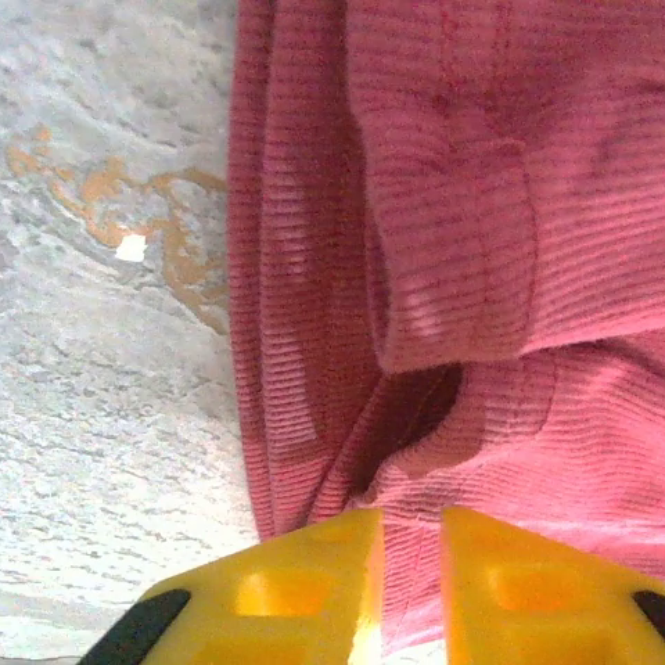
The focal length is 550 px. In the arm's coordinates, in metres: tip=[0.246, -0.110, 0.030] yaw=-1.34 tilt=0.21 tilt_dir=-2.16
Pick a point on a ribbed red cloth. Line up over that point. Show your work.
Ribbed red cloth: pixel (536, 227)
Spot straight below the gripper: (405, 505)
Gap right in the image ≈ 0.014 m
Gap up in the image ≈ 0.056 m
Image right, in the arm's axes = (cos(yaw), sin(yaw)) = (cos(-1.34), sin(-1.34)) = (0.229, -0.973)
Image up, in the arm's axes = (-sin(yaw), cos(yaw)) = (0.973, 0.229)
Move = gap right × image right + gap up × image up = 0.014 × (0.229, -0.973) + 0.056 × (0.973, 0.229) = (0.058, -0.001) m
Goal = tip + move = (0.246, -0.110) + (0.058, -0.001) = (0.304, -0.111) m
Distance to move = √(0.058² + (-0.001)²) = 0.058 m
Already lined up (within 0.02 m)? 0.058 ≥ 0.02, so no
